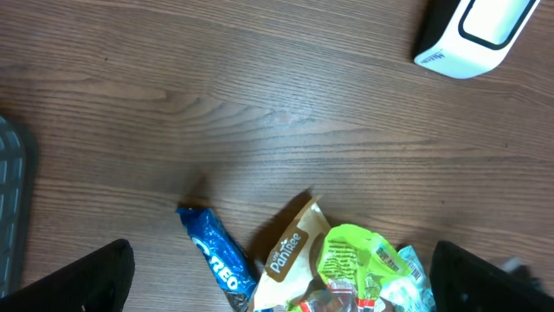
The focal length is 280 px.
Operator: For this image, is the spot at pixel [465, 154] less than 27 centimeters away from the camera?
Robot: no
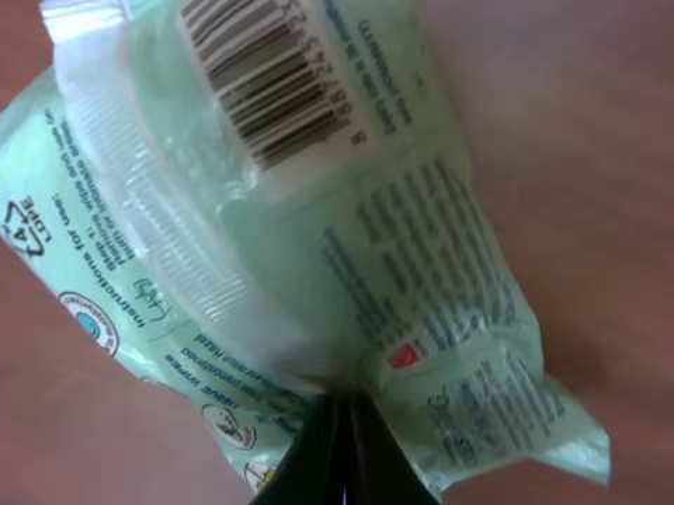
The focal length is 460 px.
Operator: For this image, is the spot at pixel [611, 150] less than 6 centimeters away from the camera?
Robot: no
